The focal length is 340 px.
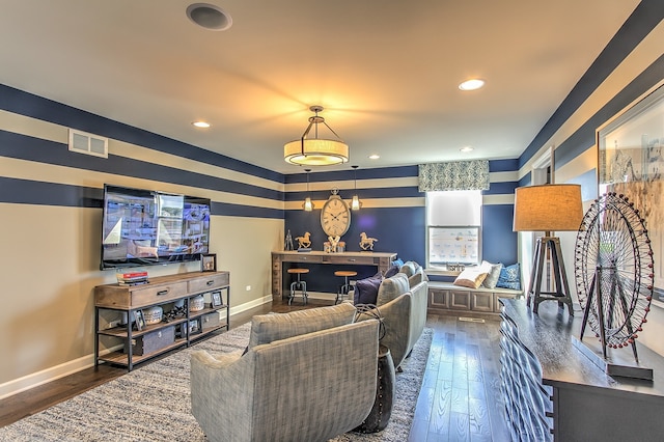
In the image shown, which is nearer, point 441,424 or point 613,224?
point 613,224

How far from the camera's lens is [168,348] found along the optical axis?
3.79m

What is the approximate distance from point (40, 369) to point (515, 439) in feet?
12.8

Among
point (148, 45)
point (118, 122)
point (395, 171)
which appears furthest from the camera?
point (395, 171)

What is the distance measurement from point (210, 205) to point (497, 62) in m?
4.00

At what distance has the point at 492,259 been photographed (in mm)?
5906

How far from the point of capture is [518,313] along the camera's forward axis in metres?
2.24

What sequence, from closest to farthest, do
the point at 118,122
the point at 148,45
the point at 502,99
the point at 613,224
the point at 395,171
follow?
1. the point at 613,224
2. the point at 148,45
3. the point at 502,99
4. the point at 118,122
5. the point at 395,171

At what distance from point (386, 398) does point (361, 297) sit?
1.02 metres

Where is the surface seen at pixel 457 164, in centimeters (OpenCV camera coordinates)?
(220, -99, 602)

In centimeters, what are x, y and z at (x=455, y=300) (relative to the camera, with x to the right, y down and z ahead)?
(200, 128, 554)

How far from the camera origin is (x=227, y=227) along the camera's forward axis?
5.52 meters

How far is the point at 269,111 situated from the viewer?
3.46 metres

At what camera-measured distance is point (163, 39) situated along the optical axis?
2.14 m

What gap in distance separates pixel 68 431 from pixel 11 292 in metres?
1.37

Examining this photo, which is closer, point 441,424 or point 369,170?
point 441,424

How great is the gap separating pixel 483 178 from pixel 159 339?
211 inches

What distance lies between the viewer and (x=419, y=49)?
2252 millimetres

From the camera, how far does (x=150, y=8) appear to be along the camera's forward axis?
1.83 meters

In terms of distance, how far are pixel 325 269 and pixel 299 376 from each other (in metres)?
5.15

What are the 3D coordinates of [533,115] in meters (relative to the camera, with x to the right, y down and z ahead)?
(2.12, -1.11, 3.60)

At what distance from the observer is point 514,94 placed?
3.04 m
